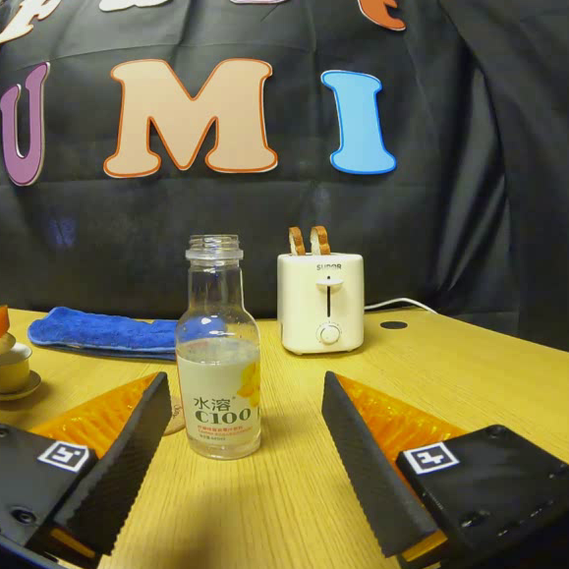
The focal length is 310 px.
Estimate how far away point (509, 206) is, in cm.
72.1
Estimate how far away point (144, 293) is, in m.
0.744
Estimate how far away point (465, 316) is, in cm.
77.3
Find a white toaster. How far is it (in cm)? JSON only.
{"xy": [319, 276], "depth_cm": 51.0}
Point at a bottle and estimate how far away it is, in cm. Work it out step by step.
Position in the image: (215, 332)
Endpoints: (175, 349), (259, 345)
Apparent size = √((259 - 175)² + (349 - 345)²) = 84 px
True size ≈ 6.7 cm
Distance = focal length × true size / apparent size = 310 × 6.7 / 84 = 24.7 cm
